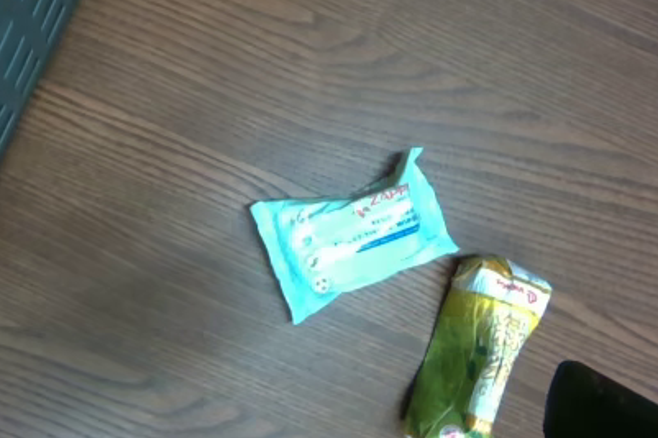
### The teal packet within 42 cm of the fingers' ends? Yes or no?
yes

